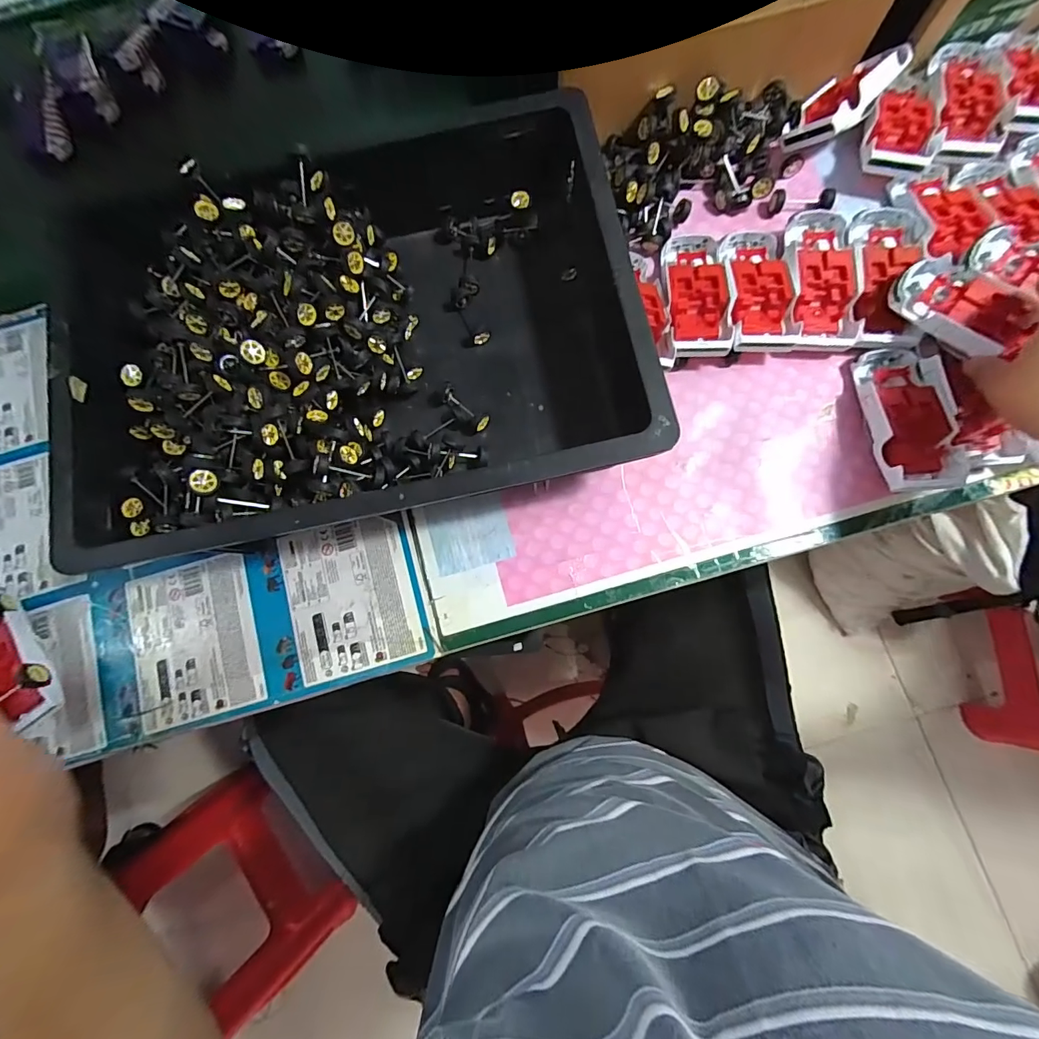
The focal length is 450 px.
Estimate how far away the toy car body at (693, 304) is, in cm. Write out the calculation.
Opposite edges: (689, 235), (704, 356)
True size: about 11.1 cm
Size in pixels = sqrt((704 - 689)^2 + (356 - 235)^2) = 122 px
Distance = focal length * true size / size in pixels = 450 * 11.1 / 122 = 40.9 cm
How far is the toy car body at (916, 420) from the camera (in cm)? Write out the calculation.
Opposite edges: (891, 349), (931, 490)
True size: about 12.4 cm
Size in pixels = sqrt((931 - 891)^2 + (490 - 349)^2) = 147 px
Distance = focal length * true size / size in pixels = 450 * 12.4 / 147 = 38.0 cm
